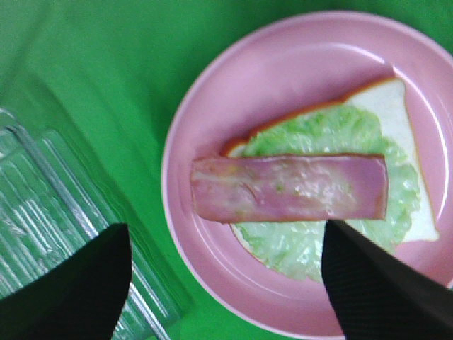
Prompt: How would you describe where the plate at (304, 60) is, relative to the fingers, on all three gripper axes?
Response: right by 5.3 centimetres, up by 4.9 centimetres, forward by 12.9 centimetres

